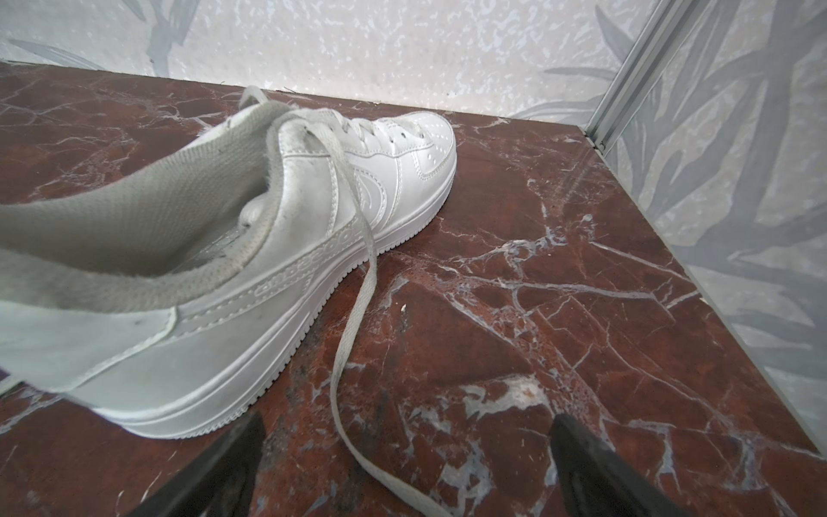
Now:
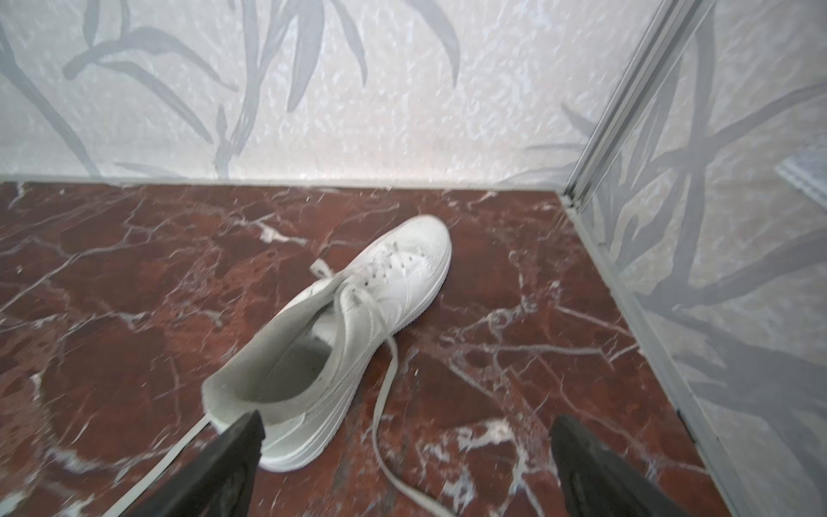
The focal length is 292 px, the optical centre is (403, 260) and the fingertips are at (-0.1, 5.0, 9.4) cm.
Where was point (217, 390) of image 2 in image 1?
out of view
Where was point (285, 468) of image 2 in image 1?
[166, 432]
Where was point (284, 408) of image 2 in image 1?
[115, 285]
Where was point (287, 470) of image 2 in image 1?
[171, 437]
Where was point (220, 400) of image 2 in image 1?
out of view
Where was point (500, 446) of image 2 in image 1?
[528, 412]
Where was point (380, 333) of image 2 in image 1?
[352, 224]
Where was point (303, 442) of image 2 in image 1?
[195, 385]
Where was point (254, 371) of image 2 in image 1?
[91, 237]
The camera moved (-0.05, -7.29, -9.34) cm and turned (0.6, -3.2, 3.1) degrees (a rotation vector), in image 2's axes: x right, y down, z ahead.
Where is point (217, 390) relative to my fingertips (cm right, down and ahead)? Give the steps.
Match in image 1: out of view, so can't triangulate
Depth by eye ≈ 16.8 cm
Right of the camera ≈ -10.7 cm
Down from the camera ≈ 7.0 cm
Offset = (right, down, depth) - fingertips = (-10.7, 7.0, 16.8) - (-0.1, 5.0, 9.4) = (-10.6, 2.0, 7.4) cm
If I closed now, would that point be between the fingertips? no
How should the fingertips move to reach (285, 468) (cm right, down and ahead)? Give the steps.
Match in image 1: (166, 432)
Lens distortion: small
Without the rotation = (166, 432) rotated by (-0.6, 3.2, -3.1) degrees = (200, 441)
Disparity in x = 200 - 285 = -85 px
Pixels from centre = 200 - 403 = -203 px
Depth = (focal length × move right - pixels from centre × move ahead) / disparity = (292 × (-0.05) - (-203) × (-9.34)) / (-85) = (-14.6 - 1896.02) / (-85) = -1910.62 / (-85) = 22.5 cm
Right of the camera ≈ -9.0 cm
Down from the camera ≈ 15.0 cm
Offset = (right, down, depth) - fingertips = (-9.0, 15.0, 22.5) - (-0.1, 5.0, 9.4) = (-8.9, 10.0, 13.1) cm
If I closed now, would that point be between the fingertips? no
